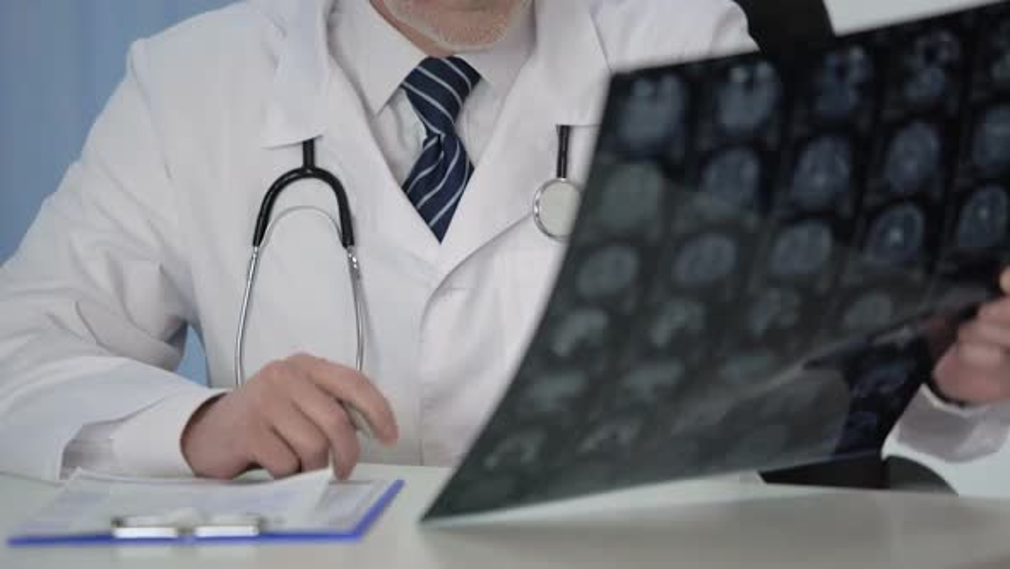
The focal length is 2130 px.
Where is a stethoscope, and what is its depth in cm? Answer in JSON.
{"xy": [266, 225], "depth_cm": 171.7}
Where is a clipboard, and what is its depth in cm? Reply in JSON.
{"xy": [206, 521], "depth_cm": 123.8}
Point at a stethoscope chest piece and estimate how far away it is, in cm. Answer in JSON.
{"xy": [558, 196], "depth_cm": 168.3}
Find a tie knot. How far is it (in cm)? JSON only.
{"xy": [440, 91], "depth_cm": 173.0}
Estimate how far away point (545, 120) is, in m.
1.73
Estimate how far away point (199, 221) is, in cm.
175.5
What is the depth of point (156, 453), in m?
1.45
